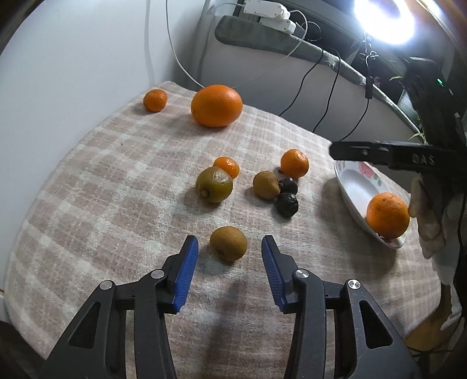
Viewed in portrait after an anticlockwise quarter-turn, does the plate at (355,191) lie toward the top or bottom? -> top
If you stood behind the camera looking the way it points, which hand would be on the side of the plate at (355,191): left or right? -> right
